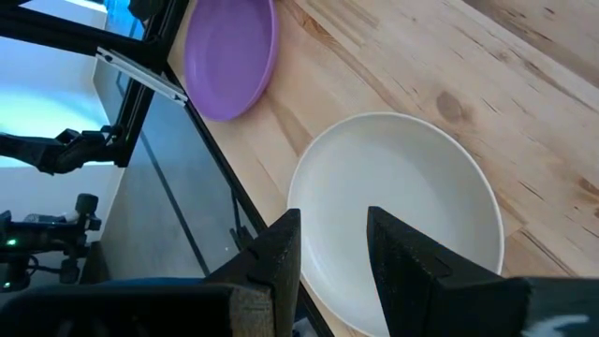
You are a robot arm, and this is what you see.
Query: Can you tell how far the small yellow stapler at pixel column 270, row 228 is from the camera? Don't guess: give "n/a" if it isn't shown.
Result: n/a
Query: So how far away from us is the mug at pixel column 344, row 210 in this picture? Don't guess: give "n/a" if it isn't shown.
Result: n/a
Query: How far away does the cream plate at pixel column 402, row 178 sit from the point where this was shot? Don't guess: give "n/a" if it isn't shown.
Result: 27.8 cm.
